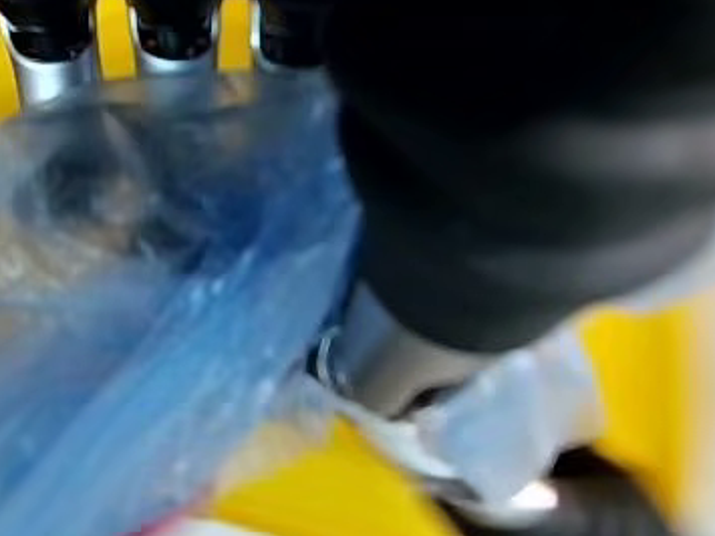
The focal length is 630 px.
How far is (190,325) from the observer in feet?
0.419

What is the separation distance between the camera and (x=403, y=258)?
8.7 centimetres

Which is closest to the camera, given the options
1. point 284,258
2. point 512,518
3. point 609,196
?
point 609,196

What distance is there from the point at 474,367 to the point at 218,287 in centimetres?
5.2

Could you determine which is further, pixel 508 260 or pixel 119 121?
pixel 119 121

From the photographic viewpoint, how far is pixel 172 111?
0.130 meters

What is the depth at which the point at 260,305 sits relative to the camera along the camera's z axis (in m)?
0.124

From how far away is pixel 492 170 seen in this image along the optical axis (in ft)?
0.222

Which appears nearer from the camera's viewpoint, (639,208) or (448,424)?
(639,208)

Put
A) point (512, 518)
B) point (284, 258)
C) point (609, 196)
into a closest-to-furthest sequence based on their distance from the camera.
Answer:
point (609, 196) < point (284, 258) < point (512, 518)

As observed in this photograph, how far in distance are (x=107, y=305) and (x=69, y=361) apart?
0.014m

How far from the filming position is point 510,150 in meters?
0.065

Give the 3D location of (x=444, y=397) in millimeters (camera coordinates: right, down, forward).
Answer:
(17, 26, 129)

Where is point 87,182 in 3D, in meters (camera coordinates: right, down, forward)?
(-0.058, -0.018, 0.130)

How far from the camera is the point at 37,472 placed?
116mm

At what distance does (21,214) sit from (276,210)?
0.057 meters

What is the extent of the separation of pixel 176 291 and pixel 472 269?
2.79 inches

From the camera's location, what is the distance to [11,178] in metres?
0.131

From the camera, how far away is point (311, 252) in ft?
0.397

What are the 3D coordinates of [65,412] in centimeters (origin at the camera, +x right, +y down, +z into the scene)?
(-6.0, 2.9, 12.2)

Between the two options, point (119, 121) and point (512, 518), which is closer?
point (119, 121)

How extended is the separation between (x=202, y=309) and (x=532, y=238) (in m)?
0.076

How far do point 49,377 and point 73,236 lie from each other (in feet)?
0.100
